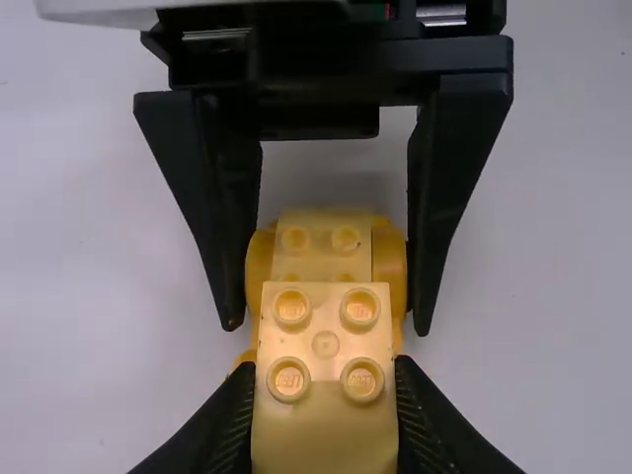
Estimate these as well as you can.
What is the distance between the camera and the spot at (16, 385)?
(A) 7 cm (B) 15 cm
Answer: B
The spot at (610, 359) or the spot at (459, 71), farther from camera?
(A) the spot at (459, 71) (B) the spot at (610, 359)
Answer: B
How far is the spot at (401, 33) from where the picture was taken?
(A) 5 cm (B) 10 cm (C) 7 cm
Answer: B
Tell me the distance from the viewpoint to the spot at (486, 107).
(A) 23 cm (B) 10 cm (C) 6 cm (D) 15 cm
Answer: B
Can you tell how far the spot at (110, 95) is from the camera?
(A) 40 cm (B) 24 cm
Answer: B
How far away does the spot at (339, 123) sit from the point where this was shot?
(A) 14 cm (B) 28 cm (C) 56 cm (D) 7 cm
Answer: A
